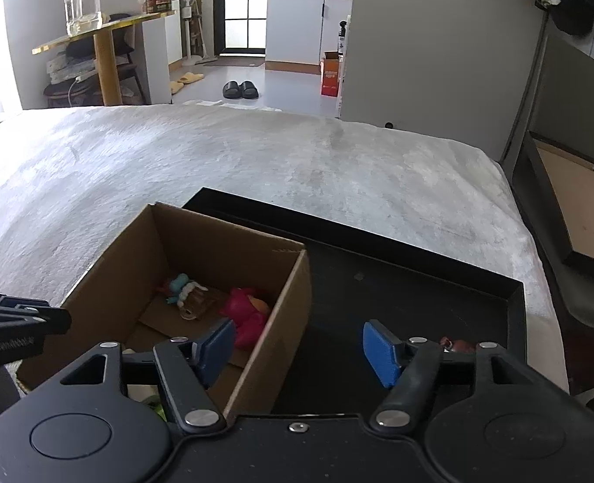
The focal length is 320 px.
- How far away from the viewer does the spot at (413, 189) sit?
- It's roughly 47.8 cm from the lens.
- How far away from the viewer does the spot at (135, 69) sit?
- It's roughly 140.4 cm from the lens.
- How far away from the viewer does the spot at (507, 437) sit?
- It's roughly 4.3 cm from the lens.
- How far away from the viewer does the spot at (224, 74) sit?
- It's roughly 233.6 cm from the lens.
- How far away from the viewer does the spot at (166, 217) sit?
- It's roughly 26.7 cm from the lens.
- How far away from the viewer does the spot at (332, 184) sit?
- It's roughly 48.1 cm from the lens.
